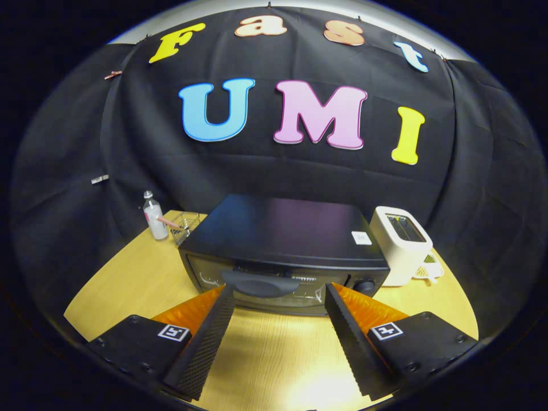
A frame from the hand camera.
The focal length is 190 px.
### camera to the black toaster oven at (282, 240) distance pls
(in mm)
Its depth is about 278 mm.

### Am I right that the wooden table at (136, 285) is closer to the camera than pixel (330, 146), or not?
yes

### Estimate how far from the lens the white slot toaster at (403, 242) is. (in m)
Roughly 0.337 m.

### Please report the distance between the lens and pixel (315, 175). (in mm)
767 mm from the camera.

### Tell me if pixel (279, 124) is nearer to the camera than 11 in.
no

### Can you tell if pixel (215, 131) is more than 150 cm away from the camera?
no

